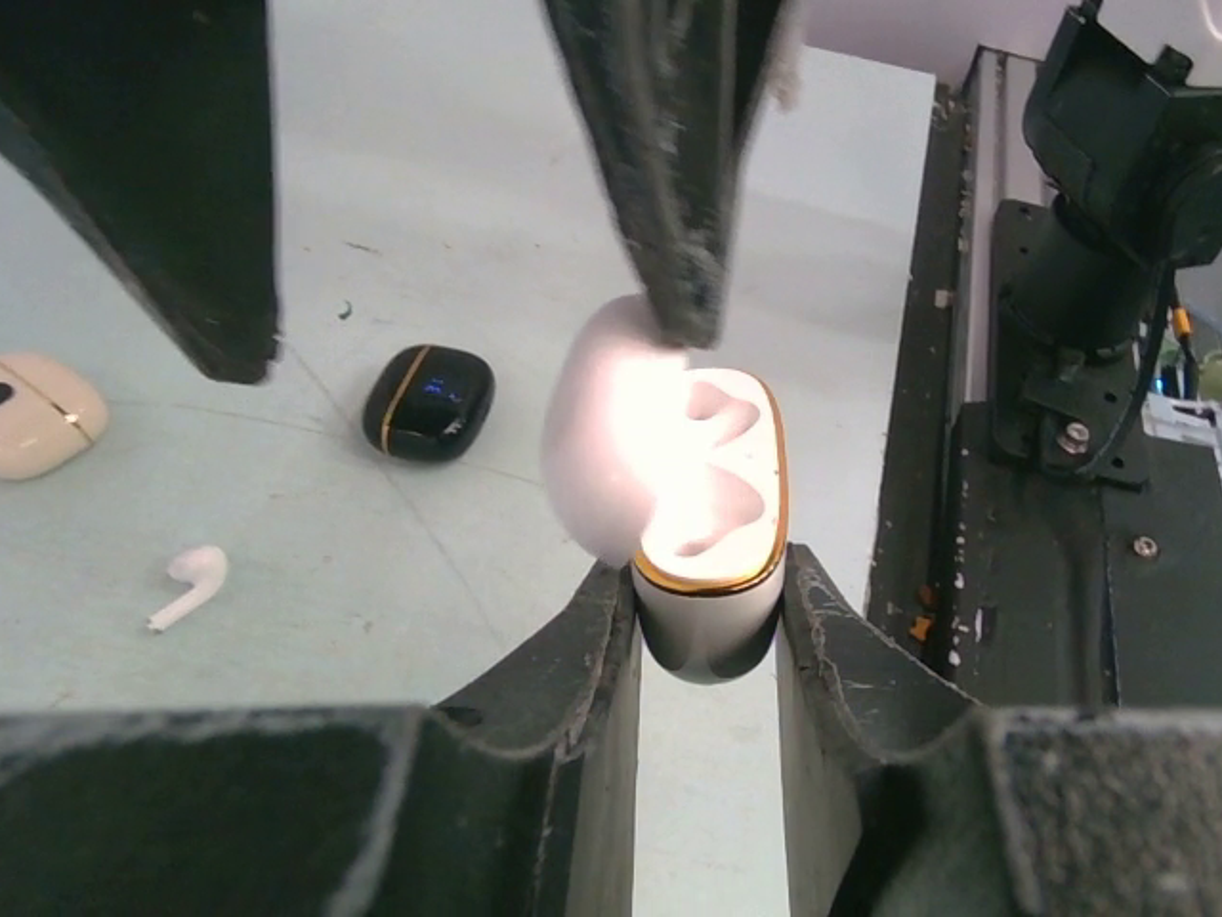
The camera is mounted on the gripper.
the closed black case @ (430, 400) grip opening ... 0.045 m
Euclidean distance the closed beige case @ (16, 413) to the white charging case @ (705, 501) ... 0.307 m
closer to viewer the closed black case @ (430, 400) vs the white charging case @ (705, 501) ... the white charging case
